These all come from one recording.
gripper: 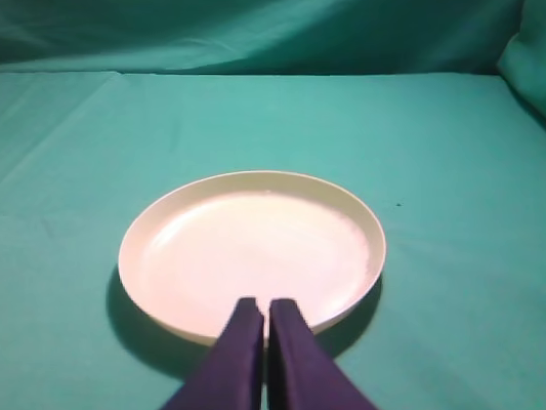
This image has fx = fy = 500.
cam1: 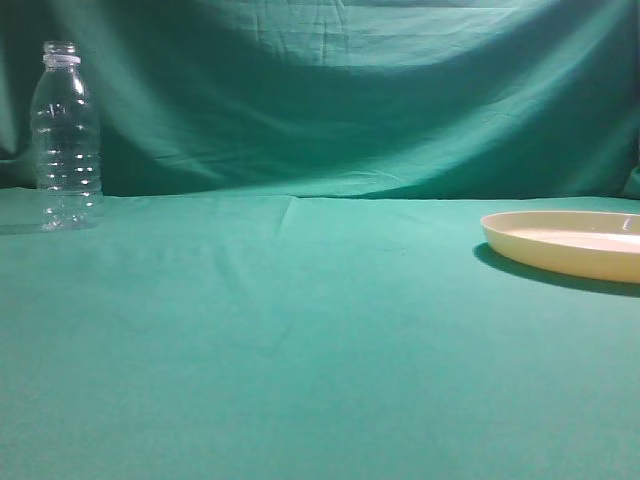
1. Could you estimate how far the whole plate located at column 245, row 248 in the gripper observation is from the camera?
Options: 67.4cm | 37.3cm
37.3cm
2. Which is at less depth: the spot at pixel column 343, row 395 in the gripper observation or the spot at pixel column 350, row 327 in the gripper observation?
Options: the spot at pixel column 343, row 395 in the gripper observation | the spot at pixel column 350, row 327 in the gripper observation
the spot at pixel column 343, row 395 in the gripper observation
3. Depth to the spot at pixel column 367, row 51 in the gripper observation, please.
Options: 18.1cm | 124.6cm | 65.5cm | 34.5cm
65.5cm
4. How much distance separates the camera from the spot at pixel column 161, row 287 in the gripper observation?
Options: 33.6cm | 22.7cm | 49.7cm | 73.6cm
33.6cm
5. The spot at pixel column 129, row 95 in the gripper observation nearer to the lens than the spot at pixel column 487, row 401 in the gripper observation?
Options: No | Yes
No
